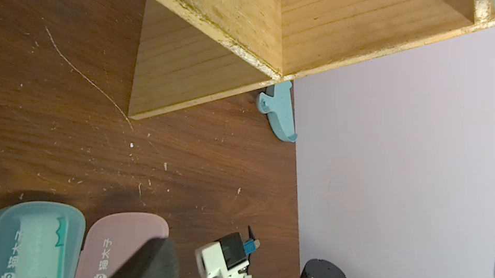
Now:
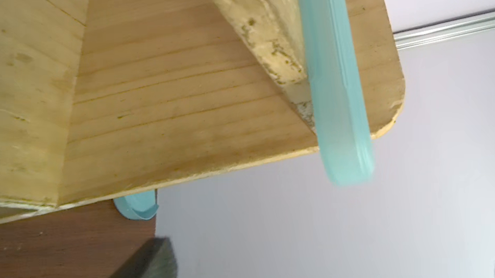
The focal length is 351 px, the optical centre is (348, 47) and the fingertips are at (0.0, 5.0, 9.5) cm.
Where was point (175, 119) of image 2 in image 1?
[355, 17]
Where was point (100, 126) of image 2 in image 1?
[303, 25]
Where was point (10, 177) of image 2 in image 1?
[263, 48]
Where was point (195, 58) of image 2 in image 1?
out of view
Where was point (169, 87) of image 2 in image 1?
out of view
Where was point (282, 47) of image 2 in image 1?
out of view
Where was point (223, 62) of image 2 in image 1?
out of view
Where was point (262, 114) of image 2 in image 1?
[422, 7]
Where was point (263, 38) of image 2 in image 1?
out of view
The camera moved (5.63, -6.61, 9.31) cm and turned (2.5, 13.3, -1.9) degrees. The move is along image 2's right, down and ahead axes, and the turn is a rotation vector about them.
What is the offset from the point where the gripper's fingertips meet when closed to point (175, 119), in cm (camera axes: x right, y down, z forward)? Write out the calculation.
Match in image 1: (355, 17)
Lens distortion: small
Without the rotation = (355, 17) rotated by (-2.5, -13.3, 1.9) degrees = (273, 31)
Shift in x = 273 - 175 = 98 px
Pixels from centre = 273 - 348 = -75 px
Depth = (focal length * move right - pixels from centre * move ahead) / shift = (351 * 5.63 - (-75) * 9.31) / 98 = (1976.13 - (-698.25)) / 98 = 2674.38 / 98 = 27.3 cm
Right of the camera: about -13.4 cm
Down from the camera: about 5.3 cm
From the fingertips = (right, down, depth) - fingertips = (-13.4, 5.3, 27.3) - (0.0, 5.0, 9.5) = (-13.4, 0.3, 17.8) cm
Between the fingers? no
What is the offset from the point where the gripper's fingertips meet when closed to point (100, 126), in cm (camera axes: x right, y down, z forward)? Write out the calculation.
Match in image 1: (303, 25)
Lens distortion: small
Without the rotation = (303, 25) rotated by (-2.5, -13.3, 1.9) degrees = (217, 37)
Shift in x = 217 - 100 = 117 px
Pixels from centre = 217 - 348 = -131 px
Depth = (focal length * move right - pixels from centre * move ahead) / shift = (351 * 5.63 - (-131) * 9.31) / 117 = (1976.13 - (-1219.61)) / 117 = 3195.74 / 117 = 27.3 cm
Right of the camera: about -19.2 cm
Down from the camera: about 5.7 cm
From the fingertips = (right, down, depth) - fingertips = (-19.2, 5.7, 27.3) - (0.0, 5.0, 9.5) = (-19.2, 0.7, 17.8) cm
Between the fingers? no
